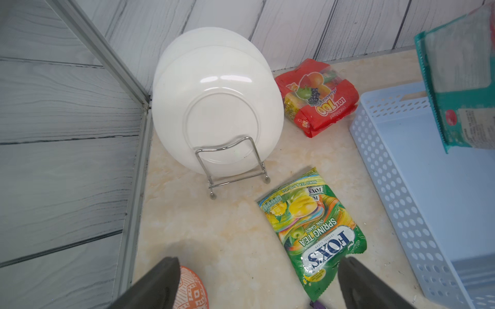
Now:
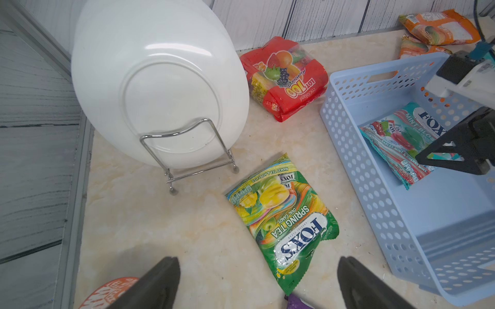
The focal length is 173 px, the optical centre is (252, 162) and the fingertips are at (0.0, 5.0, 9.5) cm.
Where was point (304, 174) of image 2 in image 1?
[332, 188]
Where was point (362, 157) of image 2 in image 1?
[392, 175]
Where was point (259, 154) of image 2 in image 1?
[289, 166]
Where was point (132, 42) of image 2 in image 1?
[198, 78]
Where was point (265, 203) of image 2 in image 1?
[294, 213]
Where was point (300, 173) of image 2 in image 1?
[329, 187]
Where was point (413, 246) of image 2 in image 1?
[447, 269]
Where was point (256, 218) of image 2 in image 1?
[285, 226]
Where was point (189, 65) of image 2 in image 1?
[238, 94]
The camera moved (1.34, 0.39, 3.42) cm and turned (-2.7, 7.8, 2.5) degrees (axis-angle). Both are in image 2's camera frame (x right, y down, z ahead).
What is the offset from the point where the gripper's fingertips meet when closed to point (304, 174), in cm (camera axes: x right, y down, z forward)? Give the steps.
Same point in image 1: (332, 188)
Lens distortion: small
Corrected for the turn = (332, 188) rotated by (2.7, -7.8, -2.5) degrees = (305, 176)
Disparity in y = 176 - 174 = 2 px, too small to triangulate
Depth ≈ 32.0 cm
Right of the camera ≈ 9.5 cm
Down from the camera ≈ 2.1 cm
From the fingertips = (right, down, depth) - fingertips = (9.5, 2.1, 32.0) - (0.0, 5.0, 9.5) = (9.5, -2.9, 22.5) cm
Between the fingers? no
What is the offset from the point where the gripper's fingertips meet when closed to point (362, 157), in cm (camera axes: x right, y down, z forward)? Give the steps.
Same point in image 1: (392, 175)
Lens distortion: small
Corrected for the turn = (392, 175) rotated by (2.7, -7.8, -2.5) degrees = (357, 161)
Disparity in x = 357 - 362 = -5 px, too small to triangulate
Depth ≈ 26.6 cm
Right of the camera = (x - centre x) * depth / focal length = (362 - 252) * 26.6 / 173 = 16.9 cm
Down from the camera = (y - centre y) * depth / focal length = (157 - 162) * 26.6 / 173 = -0.8 cm
From the fingertips = (right, down, depth) - fingertips = (16.9, -0.8, 26.6) - (0.0, 5.0, 9.5) = (16.9, -5.8, 17.1) cm
Between the fingers? no
